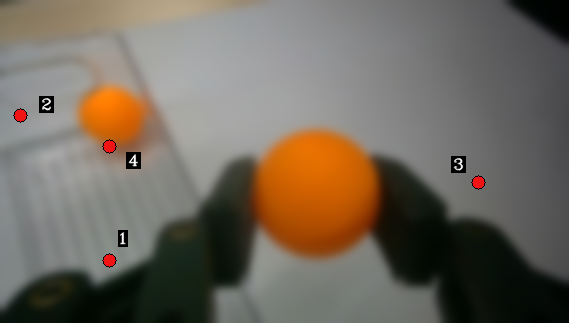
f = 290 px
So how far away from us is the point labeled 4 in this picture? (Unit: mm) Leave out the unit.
218
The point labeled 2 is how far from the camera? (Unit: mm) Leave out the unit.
216
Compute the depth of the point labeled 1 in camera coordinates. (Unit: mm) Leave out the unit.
179
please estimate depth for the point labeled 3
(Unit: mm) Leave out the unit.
270
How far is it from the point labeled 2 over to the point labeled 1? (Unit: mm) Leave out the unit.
136
